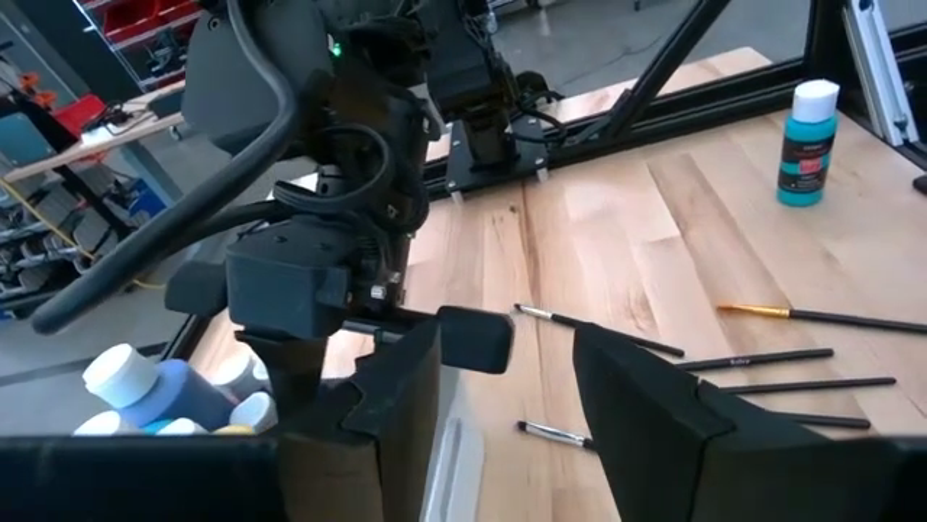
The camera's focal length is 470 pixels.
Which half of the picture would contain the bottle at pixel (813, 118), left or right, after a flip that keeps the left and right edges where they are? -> right
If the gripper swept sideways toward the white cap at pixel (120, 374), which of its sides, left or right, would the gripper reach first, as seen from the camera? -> right
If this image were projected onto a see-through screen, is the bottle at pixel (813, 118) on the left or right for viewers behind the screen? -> left
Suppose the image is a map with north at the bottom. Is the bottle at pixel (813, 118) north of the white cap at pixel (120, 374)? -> no
